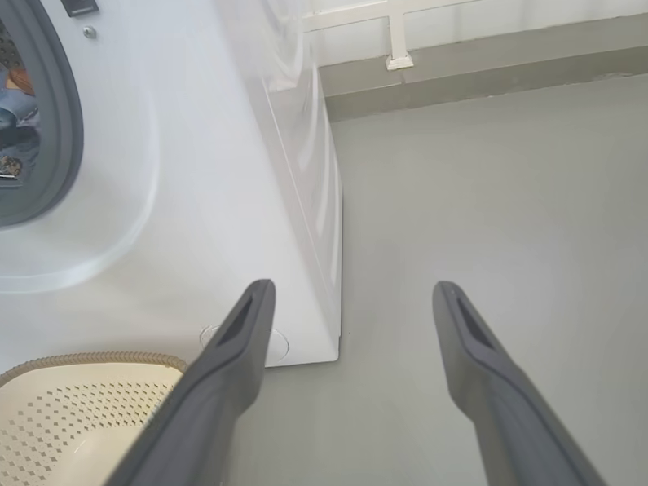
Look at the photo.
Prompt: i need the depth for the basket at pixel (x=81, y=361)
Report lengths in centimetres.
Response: Along the camera's viewing axis, the basket at pixel (x=81, y=361) is 47.2 centimetres out.

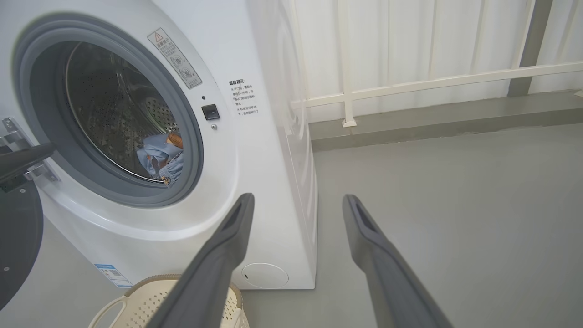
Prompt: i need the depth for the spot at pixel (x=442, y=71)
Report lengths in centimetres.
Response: Along the camera's viewing axis, the spot at pixel (x=442, y=71) is 104.8 centimetres out.

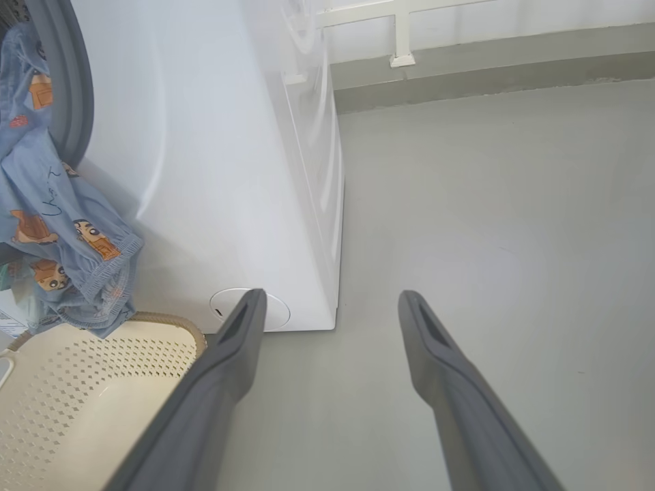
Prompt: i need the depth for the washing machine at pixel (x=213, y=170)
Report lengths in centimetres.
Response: Along the camera's viewing axis, the washing machine at pixel (x=213, y=170) is 29.9 centimetres out.

